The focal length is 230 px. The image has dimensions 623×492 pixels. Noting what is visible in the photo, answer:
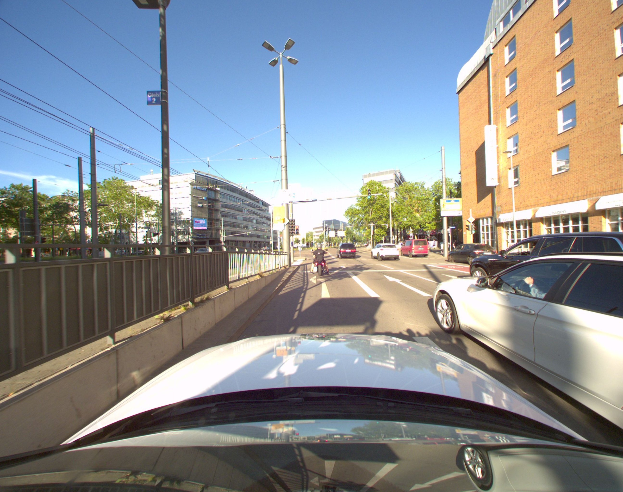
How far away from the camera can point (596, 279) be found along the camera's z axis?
2039 mm

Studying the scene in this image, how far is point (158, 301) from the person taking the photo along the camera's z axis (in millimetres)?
2928

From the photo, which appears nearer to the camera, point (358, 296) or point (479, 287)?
point (479, 287)

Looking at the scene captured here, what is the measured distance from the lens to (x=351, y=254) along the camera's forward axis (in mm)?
24292

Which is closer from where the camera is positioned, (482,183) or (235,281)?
(235,281)

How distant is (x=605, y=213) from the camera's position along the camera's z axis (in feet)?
46.8

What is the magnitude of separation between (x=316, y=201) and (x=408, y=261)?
30.9 ft

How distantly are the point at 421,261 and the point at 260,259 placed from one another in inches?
598

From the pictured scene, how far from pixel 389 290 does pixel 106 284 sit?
689 cm

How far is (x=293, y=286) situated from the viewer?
8.44 m

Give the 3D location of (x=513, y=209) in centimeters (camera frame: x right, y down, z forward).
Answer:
(1766, -309, 2087)

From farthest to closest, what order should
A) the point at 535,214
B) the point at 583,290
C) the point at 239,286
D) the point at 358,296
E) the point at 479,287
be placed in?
the point at 535,214 > the point at 358,296 > the point at 239,286 > the point at 479,287 > the point at 583,290

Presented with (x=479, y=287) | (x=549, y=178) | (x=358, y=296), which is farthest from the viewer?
(x=549, y=178)

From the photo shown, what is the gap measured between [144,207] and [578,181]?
7105 centimetres

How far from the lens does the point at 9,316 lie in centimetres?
152

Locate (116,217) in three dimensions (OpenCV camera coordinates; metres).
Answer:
(-47.23, -6.38, 55.29)

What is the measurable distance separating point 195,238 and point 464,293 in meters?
78.5

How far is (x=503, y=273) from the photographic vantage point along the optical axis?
9.52ft

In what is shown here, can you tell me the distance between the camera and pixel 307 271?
43.7 feet

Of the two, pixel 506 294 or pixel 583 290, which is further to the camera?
pixel 506 294

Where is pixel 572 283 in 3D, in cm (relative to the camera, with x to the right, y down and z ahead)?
(230, 34, 209)

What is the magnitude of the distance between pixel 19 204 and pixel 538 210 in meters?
78.2

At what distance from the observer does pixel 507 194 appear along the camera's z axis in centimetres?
2138
